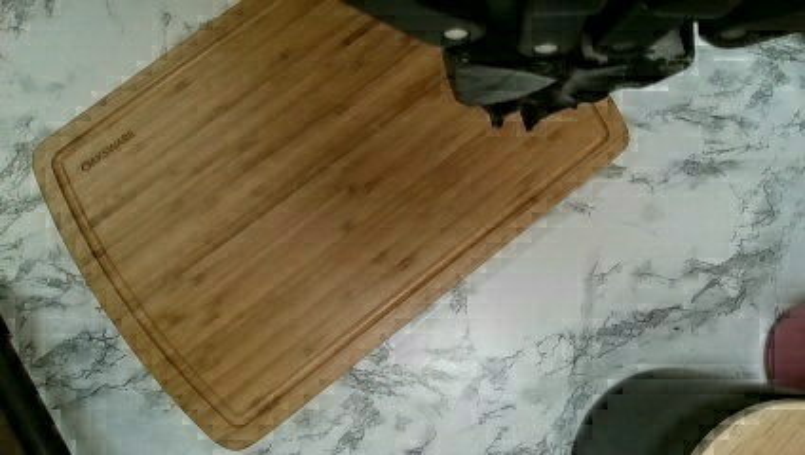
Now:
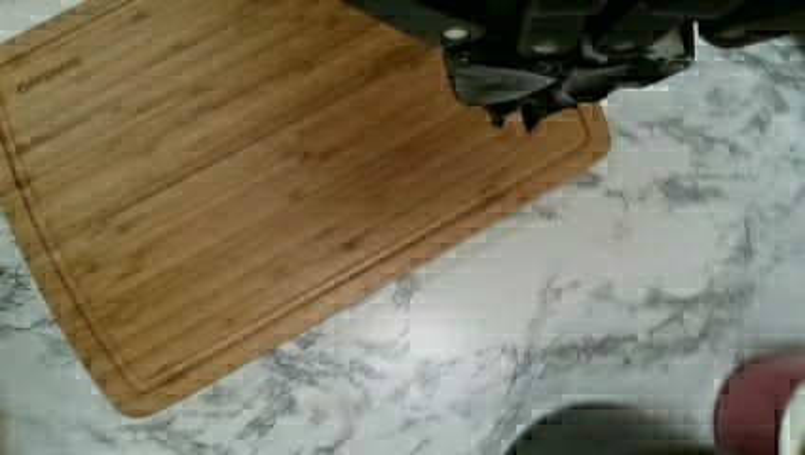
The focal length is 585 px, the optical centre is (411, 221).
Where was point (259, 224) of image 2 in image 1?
[320, 257]
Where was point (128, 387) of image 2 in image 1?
[226, 423]
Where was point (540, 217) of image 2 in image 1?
[574, 211]
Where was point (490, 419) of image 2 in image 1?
[560, 400]
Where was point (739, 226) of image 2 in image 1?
[758, 191]
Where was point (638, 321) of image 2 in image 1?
[681, 291]
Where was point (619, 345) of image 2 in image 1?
[667, 316]
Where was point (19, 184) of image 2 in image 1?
[96, 254]
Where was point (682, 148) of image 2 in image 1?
[694, 129]
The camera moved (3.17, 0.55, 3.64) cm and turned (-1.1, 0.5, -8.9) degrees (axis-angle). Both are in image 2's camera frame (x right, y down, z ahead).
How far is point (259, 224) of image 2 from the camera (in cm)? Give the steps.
Same point in image 1: (320, 257)
Lens distortion: small
Without the rotation = (320, 257) rotated by (1.1, -0.5, 8.9) degrees = (311, 231)
Parallax in x = 311 - 259 = 52 px
Pixels from centre = 311 - 411 = -100 px
Depth = (focal length * move right - pixels from centre * move ahead) / parallax = (585 * 3.17 - (-100) * 3.64) / 52 = (1854.45 - (-364)) / 52 = 2218.45 / 52 = 42.7 cm
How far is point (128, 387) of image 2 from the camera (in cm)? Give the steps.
Same point in image 1: (226, 423)
Lens distortion: small
Without the rotation = (226, 423) rotated by (1.1, -0.5, 8.9) degrees = (193, 380)
Parallax in x = 193 - 128 = 65 px
Pixels from centre = 193 - 411 = -218 px
Depth = (focal length * move right - pixels from centre * move ahead) / parallax = (585 * 3.17 - (-218) * 3.64) / 65 = (1854.45 - (-793.52)) / 65 = 2647.97 / 65 = 40.7 cm
